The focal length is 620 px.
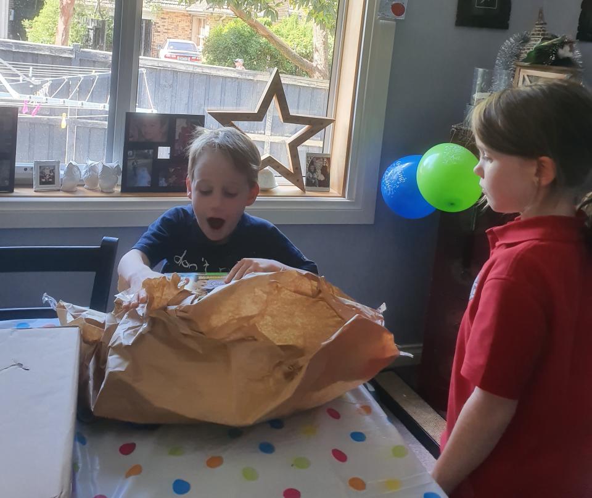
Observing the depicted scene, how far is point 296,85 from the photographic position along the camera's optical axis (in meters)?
2.26

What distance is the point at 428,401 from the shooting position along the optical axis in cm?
228

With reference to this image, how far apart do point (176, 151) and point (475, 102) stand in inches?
40.8

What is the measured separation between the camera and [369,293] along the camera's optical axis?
2393mm

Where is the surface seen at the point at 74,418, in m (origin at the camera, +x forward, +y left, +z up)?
(0.63, 0.23, -0.17)

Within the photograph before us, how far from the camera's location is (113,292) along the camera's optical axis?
201 cm

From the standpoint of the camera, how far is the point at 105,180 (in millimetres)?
1983

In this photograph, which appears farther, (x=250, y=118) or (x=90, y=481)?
(x=250, y=118)

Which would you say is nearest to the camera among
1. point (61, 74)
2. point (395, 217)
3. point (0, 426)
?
point (0, 426)

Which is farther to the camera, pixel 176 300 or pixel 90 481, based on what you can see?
pixel 176 300

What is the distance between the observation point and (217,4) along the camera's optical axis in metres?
2.08

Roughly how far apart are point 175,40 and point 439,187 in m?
1.00

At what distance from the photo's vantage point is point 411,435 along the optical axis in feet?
6.79

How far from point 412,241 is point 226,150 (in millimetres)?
1249

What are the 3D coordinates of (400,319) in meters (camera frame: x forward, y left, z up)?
(2.50, -0.42, -0.29)

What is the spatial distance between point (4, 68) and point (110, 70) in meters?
0.31

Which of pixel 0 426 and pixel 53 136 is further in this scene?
pixel 53 136

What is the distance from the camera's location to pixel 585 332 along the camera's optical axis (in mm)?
857

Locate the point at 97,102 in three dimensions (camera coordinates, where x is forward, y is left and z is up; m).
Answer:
(2.02, 0.65, 0.48)

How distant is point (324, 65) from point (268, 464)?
71.7 inches

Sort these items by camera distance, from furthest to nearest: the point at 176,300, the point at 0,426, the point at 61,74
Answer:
the point at 61,74 > the point at 176,300 > the point at 0,426

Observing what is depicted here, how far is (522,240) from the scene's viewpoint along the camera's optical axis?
0.85 m

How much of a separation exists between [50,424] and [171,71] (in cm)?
164
